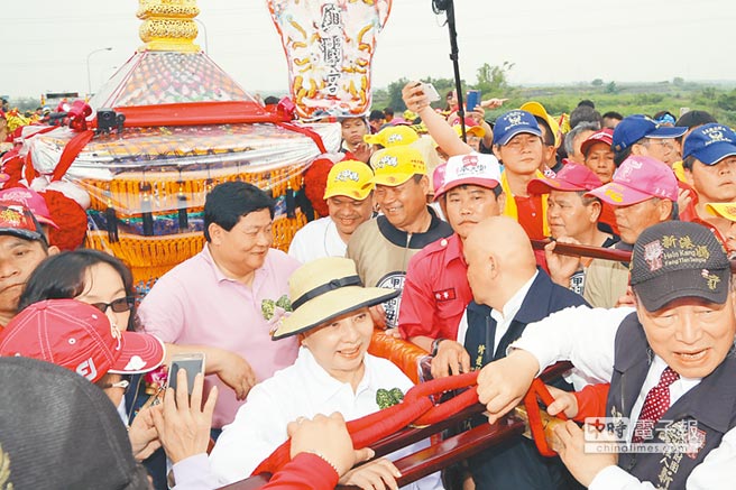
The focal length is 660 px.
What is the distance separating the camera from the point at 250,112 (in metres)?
3.69

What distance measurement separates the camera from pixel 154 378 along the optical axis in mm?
1914

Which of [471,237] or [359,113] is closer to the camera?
[471,237]

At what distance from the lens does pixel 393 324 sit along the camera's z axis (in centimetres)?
314

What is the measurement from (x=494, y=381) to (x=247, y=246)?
145 cm

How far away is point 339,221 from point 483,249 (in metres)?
1.64

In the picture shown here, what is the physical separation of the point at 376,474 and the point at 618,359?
687 mm

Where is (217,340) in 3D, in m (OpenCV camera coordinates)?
(-0.60, 0.38, 2.64)

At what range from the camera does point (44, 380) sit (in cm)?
77

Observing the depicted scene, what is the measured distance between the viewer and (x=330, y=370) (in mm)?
1961

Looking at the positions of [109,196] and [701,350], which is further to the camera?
[109,196]

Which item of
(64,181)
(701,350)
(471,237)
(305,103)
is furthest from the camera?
(305,103)

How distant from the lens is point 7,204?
2.46 metres

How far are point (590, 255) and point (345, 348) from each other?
894 millimetres

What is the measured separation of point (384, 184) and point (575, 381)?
149 centimetres

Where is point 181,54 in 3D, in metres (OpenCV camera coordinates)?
(-1.03, -1.05, 3.63)

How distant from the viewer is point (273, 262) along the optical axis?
2.95 metres

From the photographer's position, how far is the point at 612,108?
1158 inches

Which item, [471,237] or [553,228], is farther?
[553,228]

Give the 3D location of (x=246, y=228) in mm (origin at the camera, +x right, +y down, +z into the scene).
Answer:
(-492, -68, 2672)

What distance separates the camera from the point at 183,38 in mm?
3660

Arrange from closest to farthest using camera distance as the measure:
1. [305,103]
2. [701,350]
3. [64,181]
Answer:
[701,350] → [64,181] → [305,103]

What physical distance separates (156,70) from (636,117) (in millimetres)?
2998
